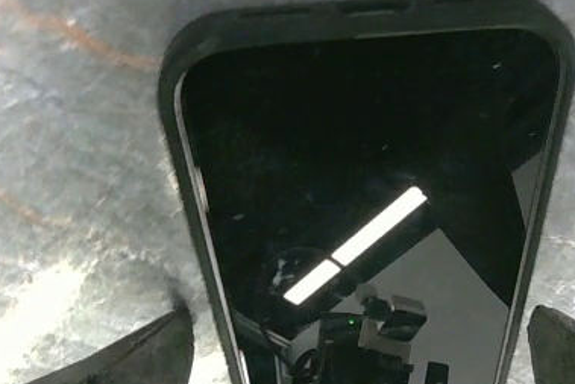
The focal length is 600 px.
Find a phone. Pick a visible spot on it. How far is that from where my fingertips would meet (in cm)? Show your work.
Where the fingertips would meet: pixel (360, 325), depth ≈ 14.9 cm
Phone: pixel (363, 146), depth ≈ 11.4 cm
Forward = object depth - fingertip depth = 11.4 - 14.9 = -3.5 cm
Right of the fingertips ≈ 0.1 cm
Down from the fingertips ≈ -3.9 cm
Distance = √(forward² + right² + down²) = √((-3.5)² + 0.1² + (-3.9)²) = 5.2 cm
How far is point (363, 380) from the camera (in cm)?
16.1
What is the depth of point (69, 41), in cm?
10.3
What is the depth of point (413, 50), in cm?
10.3
